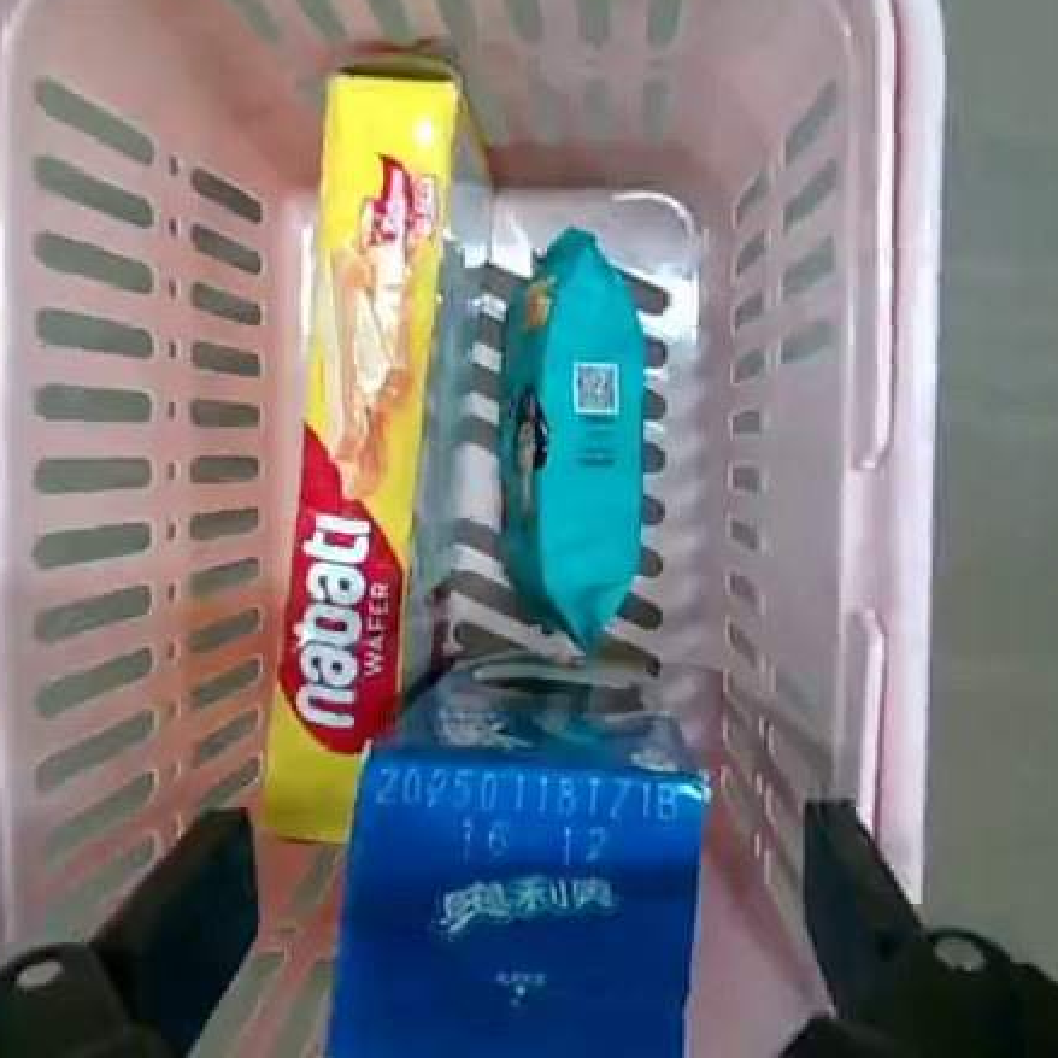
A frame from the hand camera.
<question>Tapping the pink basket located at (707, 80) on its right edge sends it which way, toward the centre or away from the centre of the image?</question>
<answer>Toward the centre.</answer>
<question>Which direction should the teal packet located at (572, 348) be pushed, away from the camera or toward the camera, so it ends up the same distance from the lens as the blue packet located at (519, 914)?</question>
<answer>Toward the camera.</answer>
